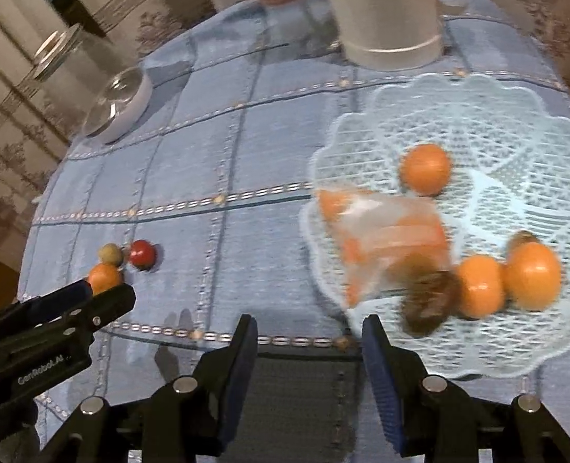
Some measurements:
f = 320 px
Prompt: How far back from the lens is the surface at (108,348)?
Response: 28.9 centimeters

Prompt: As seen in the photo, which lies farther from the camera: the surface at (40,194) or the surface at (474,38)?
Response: the surface at (40,194)

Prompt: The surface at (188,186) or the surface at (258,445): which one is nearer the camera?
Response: the surface at (258,445)

